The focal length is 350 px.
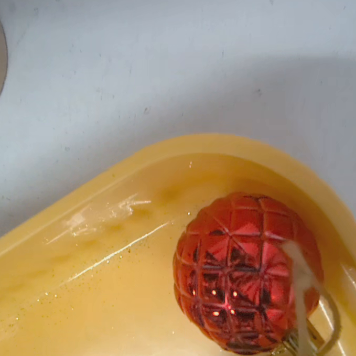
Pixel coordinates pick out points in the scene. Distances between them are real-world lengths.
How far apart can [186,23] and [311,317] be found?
14.1 centimetres

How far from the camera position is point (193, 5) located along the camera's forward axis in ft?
0.59

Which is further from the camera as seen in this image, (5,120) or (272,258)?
(5,120)

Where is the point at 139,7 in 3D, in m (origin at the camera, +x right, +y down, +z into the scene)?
(-0.021, -0.082, 0.183)

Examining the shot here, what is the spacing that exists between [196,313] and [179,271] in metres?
0.01

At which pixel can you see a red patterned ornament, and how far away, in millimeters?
(246,272), 120 millimeters

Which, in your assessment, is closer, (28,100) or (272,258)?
(272,258)

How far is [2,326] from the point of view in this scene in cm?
18.2

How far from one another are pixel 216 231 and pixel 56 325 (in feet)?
0.35

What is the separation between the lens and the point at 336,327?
154mm

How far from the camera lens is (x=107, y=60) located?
18.4 centimetres

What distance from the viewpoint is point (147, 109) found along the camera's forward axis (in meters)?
0.18

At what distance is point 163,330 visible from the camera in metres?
0.17

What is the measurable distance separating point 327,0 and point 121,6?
98 mm

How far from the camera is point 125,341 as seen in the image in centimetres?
17.0

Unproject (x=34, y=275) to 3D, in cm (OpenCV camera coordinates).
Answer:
(-7.4, 4.7, 17.2)

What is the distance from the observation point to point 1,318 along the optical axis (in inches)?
7.17

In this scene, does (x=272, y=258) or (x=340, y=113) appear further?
(x=340, y=113)
